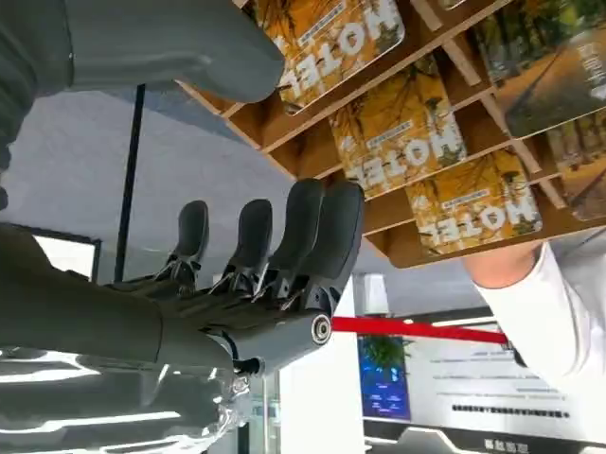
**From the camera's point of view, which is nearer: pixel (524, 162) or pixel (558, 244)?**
Pixel (524, 162)

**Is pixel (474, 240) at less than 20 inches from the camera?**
Yes

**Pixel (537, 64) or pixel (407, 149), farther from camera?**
Pixel (407, 149)

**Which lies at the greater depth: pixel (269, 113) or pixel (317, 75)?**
Pixel (269, 113)

